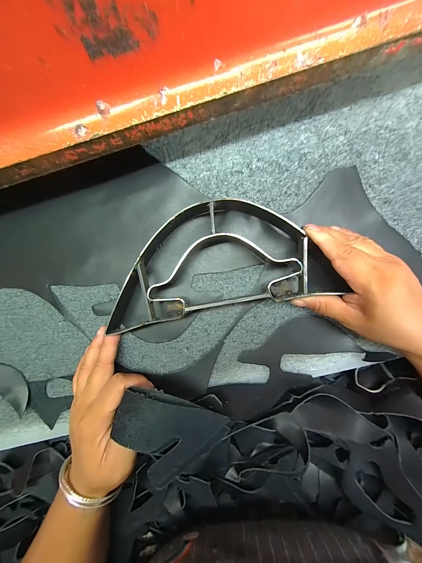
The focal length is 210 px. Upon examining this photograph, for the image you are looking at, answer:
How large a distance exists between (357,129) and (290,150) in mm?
81

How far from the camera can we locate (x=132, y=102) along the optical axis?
18.2 centimetres

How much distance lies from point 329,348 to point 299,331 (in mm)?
37

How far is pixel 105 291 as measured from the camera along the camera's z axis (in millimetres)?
255

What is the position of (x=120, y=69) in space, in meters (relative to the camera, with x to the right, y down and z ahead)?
(-0.072, -0.167, 0.162)

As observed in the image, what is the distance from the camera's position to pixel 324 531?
18.9 centimetres

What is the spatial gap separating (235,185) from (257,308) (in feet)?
0.493

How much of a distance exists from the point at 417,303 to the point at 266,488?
260 mm

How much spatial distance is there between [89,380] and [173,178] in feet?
0.793

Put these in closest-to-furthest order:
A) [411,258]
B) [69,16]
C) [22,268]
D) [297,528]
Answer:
1. [69,16]
2. [297,528]
3. [411,258]
4. [22,268]

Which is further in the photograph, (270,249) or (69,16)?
(270,249)

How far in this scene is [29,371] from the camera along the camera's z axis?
0.833 ft

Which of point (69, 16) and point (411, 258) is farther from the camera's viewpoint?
point (411, 258)

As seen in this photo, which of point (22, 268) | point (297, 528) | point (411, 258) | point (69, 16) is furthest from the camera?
point (22, 268)

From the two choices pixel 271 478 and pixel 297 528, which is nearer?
pixel 297 528

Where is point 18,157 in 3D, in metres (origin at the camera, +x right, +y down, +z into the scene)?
(-0.179, -0.115, 0.190)

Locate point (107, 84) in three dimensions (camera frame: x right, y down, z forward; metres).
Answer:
(-0.086, -0.162, 0.169)

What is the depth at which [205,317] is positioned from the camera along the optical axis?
24.8cm

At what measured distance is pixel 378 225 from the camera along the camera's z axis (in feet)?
0.785

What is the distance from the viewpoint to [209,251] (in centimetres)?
24.7

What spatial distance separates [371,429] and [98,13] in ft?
1.327

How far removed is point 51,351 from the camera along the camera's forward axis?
254mm

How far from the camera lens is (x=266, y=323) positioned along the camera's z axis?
0.244 metres
